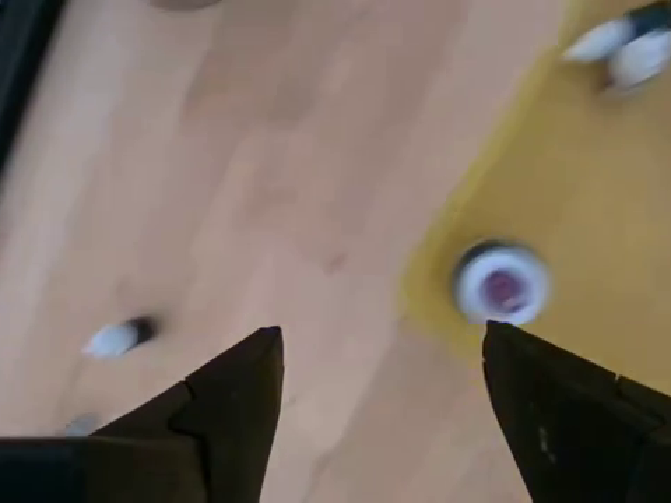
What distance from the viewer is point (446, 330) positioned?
0.837 feet

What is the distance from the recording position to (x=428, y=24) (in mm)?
252

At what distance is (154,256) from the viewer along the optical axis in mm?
299

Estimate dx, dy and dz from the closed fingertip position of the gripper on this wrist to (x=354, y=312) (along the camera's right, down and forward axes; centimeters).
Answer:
(0.0, 1.6, 15.9)

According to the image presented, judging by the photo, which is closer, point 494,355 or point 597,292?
point 494,355

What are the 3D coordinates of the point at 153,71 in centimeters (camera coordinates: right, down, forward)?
(-11.9, -11.7, 29.4)

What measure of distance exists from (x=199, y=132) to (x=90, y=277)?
12.8cm

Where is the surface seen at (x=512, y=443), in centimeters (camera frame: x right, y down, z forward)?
(3.6, 3.9, 9.1)

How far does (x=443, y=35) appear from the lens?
0.821 ft

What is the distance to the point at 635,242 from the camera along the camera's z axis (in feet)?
0.755

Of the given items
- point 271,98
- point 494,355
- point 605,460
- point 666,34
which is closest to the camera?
point 605,460

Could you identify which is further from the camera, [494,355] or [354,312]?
[354,312]

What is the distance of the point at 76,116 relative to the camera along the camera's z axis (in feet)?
1.016

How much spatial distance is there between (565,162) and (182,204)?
228mm

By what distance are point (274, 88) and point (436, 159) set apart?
0.352 feet

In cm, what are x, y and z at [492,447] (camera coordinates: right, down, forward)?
(8.8, 11.0, 25.1)

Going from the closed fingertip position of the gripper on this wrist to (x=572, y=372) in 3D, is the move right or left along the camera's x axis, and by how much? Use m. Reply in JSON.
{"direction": "right", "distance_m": 0.029}

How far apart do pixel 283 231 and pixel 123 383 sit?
15.6 cm

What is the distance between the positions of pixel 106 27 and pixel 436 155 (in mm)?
235

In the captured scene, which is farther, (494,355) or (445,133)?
(445,133)

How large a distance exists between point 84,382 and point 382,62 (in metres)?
0.292

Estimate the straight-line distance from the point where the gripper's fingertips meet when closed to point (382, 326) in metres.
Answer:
0.157

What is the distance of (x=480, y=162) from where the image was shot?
0.248 metres

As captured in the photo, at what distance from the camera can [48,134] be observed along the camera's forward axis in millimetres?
316

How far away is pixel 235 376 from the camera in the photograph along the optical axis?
3.00 inches

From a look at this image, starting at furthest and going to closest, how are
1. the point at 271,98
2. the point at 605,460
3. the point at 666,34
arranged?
the point at 271,98 → the point at 666,34 → the point at 605,460

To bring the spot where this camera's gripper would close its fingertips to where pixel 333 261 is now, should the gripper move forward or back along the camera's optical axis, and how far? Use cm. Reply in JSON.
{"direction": "forward", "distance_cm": 16.1}
